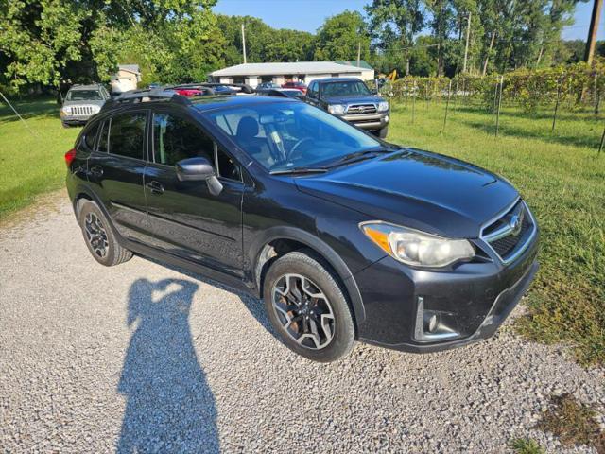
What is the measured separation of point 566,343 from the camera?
2930mm

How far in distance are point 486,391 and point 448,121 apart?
15433 mm

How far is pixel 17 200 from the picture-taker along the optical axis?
7.80 m

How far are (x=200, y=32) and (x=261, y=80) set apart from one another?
41.4m

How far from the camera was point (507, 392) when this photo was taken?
2561mm

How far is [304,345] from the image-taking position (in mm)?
2936

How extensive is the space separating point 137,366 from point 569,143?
1120cm

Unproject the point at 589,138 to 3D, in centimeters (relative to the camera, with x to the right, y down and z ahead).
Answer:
(731, -225, 1107)

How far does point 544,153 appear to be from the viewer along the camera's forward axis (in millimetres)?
9188

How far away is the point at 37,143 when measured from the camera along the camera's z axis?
15055mm

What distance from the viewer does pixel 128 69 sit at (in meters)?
67.4

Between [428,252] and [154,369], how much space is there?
198 centimetres

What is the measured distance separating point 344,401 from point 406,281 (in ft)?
2.76

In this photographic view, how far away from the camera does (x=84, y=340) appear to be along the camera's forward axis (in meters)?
3.37

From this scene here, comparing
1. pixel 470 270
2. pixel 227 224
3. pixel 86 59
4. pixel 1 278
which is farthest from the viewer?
pixel 86 59

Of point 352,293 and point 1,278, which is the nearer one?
point 352,293

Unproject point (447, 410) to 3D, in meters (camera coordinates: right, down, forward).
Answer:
(0.82, 1.04, 2.46)

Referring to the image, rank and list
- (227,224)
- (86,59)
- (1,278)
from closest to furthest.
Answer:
(227,224), (1,278), (86,59)

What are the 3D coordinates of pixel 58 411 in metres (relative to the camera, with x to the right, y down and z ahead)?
(-1.48, 1.12, 2.63)

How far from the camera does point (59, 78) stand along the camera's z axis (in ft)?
63.8

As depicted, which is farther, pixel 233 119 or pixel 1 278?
pixel 1 278

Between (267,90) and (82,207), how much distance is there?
2387mm

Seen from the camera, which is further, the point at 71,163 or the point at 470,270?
the point at 71,163
